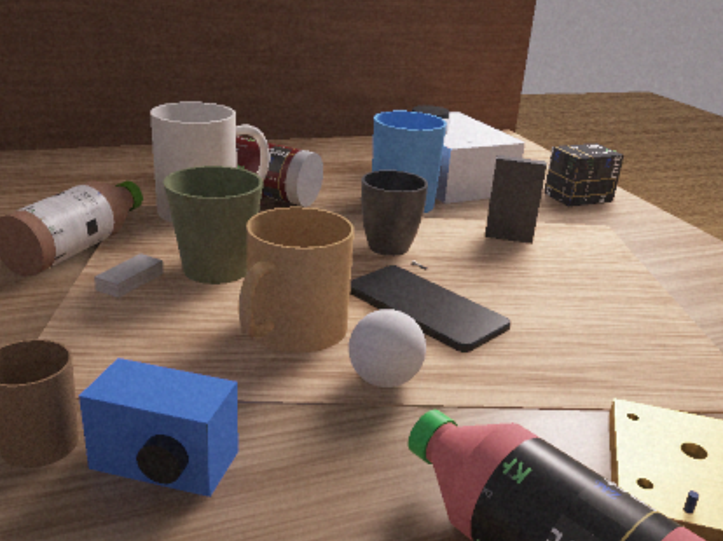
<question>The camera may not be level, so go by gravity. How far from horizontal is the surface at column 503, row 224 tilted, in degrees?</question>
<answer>Approx. 90 deg</answer>
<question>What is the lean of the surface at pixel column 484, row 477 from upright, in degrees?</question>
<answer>Approx. 42 deg</answer>
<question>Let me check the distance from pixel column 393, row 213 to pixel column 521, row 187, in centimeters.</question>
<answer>Approx. 15 cm</answer>
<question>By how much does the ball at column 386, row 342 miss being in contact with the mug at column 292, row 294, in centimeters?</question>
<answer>Approx. 3 cm</answer>
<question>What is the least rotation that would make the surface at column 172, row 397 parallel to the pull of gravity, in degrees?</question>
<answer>Approx. 90 deg</answer>
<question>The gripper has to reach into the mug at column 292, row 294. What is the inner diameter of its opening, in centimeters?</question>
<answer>Approx. 8 cm</answer>
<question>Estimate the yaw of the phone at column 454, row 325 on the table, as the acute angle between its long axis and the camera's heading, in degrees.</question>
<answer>Approx. 47 deg</answer>
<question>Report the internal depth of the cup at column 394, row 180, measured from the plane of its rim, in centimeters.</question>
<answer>Approx. 7 cm</answer>
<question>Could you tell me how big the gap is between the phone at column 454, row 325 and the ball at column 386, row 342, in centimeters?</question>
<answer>Approx. 5 cm</answer>
